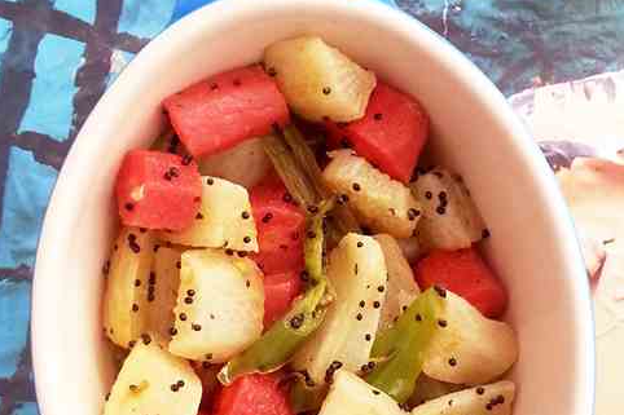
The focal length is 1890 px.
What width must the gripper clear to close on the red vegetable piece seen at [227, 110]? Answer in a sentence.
The red vegetable piece seen at [227, 110] is roughly 1.4 cm across.
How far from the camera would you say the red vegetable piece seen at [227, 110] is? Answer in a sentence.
The distance between the lens and the red vegetable piece seen at [227, 110] is 36.7 cm.
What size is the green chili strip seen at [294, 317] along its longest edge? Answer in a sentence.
The actual length of the green chili strip seen at [294, 317] is close to 4.1 cm.
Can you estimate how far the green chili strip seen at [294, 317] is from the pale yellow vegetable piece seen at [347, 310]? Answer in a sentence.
Going straight from the pale yellow vegetable piece seen at [347, 310] to the green chili strip seen at [294, 317] covers 1.1 cm.
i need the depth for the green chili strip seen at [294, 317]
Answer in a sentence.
The camera sees the green chili strip seen at [294, 317] at a depth of 36.6 cm.
